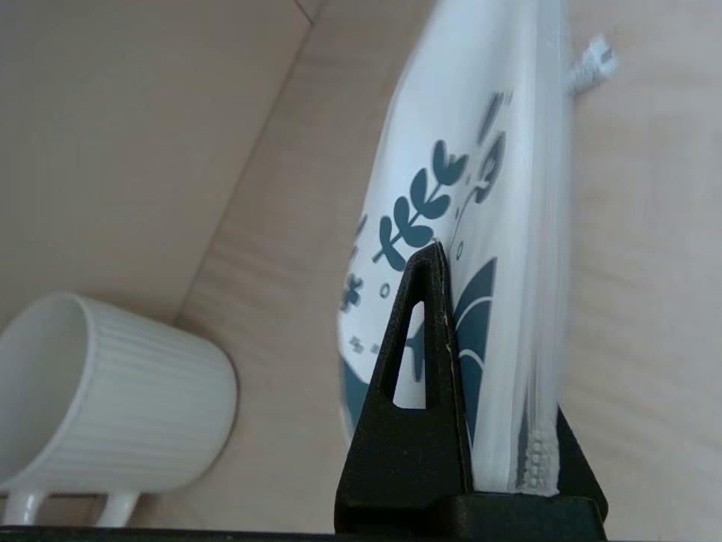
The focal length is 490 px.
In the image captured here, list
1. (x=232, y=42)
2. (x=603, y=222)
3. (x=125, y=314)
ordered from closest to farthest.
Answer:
1. (x=603, y=222)
2. (x=125, y=314)
3. (x=232, y=42)

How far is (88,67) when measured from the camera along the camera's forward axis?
0.299m

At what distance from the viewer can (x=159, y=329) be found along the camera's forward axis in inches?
11.06

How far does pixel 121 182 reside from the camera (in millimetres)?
322

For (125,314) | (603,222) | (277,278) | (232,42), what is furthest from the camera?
(232,42)

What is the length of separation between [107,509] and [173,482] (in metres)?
0.035

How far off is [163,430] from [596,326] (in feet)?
0.727

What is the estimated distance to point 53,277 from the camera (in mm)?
302

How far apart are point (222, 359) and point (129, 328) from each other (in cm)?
6.4

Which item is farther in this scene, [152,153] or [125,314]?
[152,153]

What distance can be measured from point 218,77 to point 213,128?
0.036 meters

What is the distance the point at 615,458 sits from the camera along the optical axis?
189mm

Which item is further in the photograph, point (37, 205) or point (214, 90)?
point (214, 90)

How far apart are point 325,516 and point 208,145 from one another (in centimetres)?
26.0

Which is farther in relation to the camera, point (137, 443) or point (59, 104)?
point (59, 104)

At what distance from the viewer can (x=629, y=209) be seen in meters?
0.223

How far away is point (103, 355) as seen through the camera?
236 millimetres

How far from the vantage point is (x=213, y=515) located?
279 mm

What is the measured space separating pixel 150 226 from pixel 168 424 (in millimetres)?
142

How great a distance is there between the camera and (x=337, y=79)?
37.1 centimetres

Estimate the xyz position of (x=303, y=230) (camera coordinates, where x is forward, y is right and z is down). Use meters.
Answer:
(0.328, -0.037, -0.027)

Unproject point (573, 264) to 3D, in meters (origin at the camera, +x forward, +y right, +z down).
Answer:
(0.228, 0.103, -0.003)

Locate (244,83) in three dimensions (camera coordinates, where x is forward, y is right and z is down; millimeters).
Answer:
(377, -87, -141)
